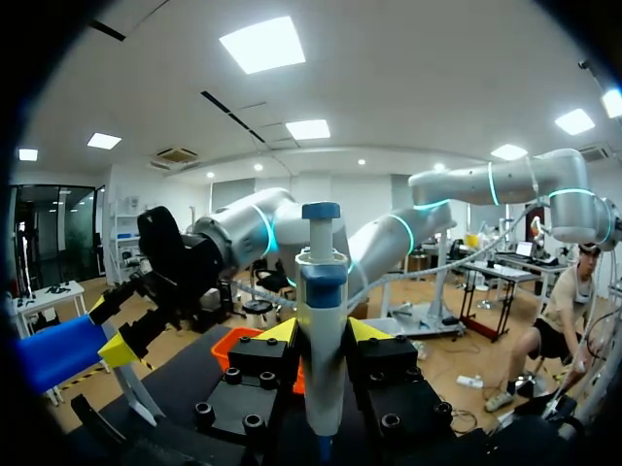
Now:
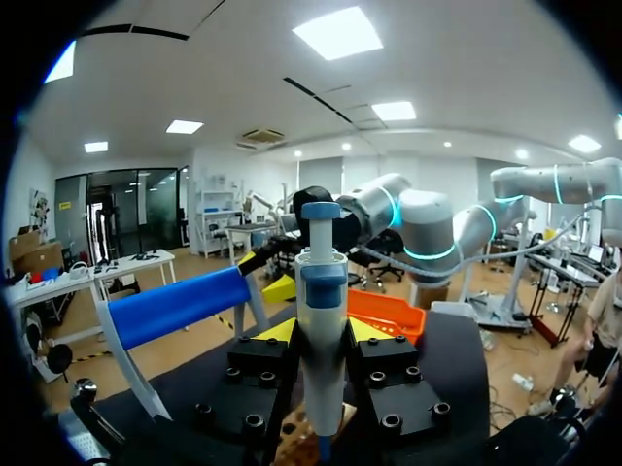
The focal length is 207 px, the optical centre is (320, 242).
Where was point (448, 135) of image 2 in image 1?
[363, 152]
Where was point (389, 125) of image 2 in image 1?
[302, 144]
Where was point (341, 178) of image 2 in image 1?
hidden
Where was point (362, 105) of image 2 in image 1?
[276, 123]
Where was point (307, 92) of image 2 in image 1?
[223, 109]
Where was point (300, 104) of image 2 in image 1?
[215, 121]
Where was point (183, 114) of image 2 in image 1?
[102, 126]
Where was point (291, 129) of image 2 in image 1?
[204, 148]
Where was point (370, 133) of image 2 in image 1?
[283, 153]
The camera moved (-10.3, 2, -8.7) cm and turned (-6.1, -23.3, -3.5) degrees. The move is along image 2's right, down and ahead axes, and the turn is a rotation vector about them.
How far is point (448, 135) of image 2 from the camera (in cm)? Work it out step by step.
Match in image 1: (363, 152)
Lens distortion: too large to triangulate
Depth by eye ≈ 286.2 cm
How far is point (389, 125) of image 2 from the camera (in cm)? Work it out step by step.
Match in image 1: (302, 144)
Lens distortion: too large to triangulate
Depth by eye ≈ 322.8 cm
